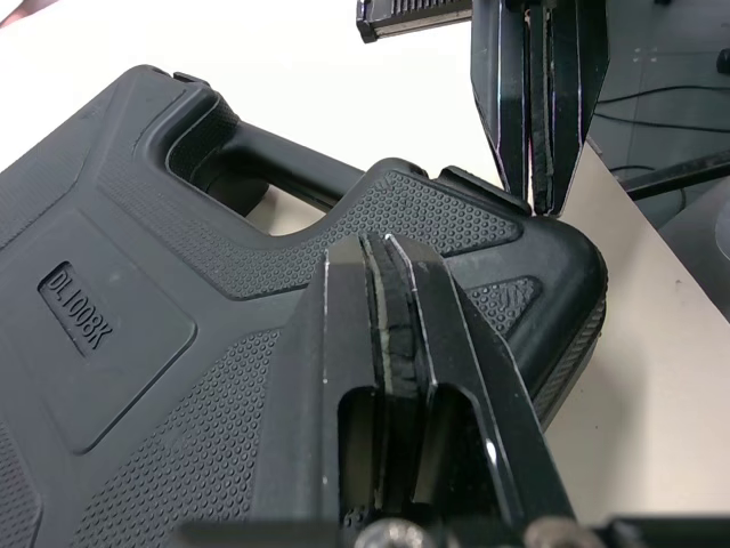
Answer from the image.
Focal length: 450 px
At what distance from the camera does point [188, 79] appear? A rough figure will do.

8 inches

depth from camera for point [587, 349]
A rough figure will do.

4 inches

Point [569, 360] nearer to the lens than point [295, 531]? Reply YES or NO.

NO

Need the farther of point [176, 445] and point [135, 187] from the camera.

point [135, 187]

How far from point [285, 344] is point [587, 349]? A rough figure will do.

3 inches

